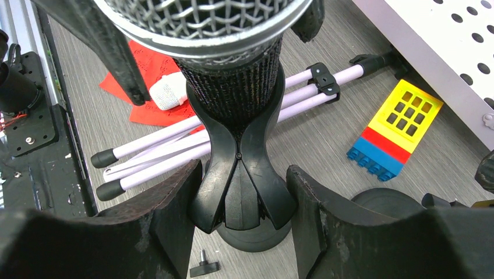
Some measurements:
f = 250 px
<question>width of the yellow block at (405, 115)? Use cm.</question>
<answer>6.3cm.</answer>
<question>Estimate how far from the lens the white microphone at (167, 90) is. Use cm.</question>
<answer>36.3cm.</answer>
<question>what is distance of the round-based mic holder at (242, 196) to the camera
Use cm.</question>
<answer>11.9cm.</answer>
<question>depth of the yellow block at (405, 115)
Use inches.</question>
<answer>13.3in.</answer>
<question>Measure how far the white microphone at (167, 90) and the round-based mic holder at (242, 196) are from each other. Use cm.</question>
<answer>28.7cm.</answer>
